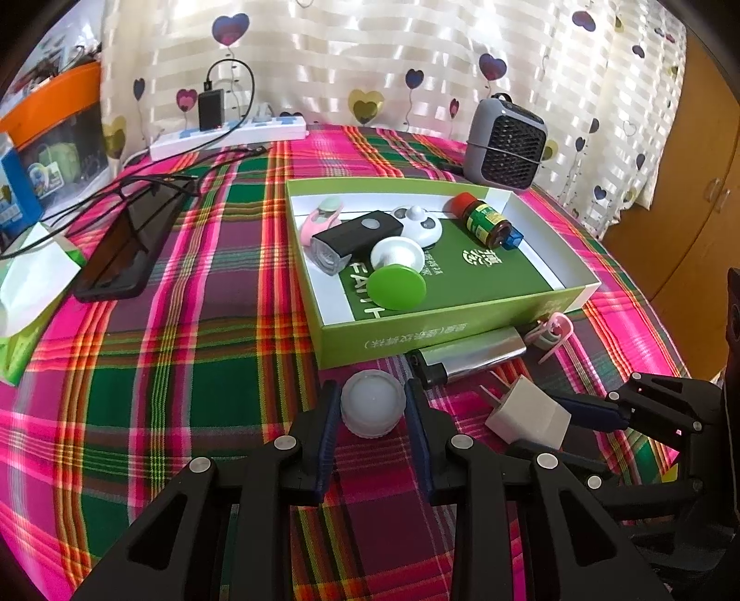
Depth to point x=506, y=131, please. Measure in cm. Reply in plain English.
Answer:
The camera sees point x=506, y=131 at a depth of 27.6 centimeters.
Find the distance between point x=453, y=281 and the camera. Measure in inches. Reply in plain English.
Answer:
Point x=453, y=281 appears at a camera distance of 7.8 inches.
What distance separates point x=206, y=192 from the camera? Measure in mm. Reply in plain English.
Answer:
In camera coordinates, point x=206, y=192 has a depth of 235 millimeters.
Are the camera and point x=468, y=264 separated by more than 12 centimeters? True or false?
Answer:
true
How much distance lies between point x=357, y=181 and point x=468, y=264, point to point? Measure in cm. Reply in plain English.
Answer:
The distance from point x=357, y=181 to point x=468, y=264 is 11.1 centimeters.
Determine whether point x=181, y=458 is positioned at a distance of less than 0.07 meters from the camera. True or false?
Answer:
false
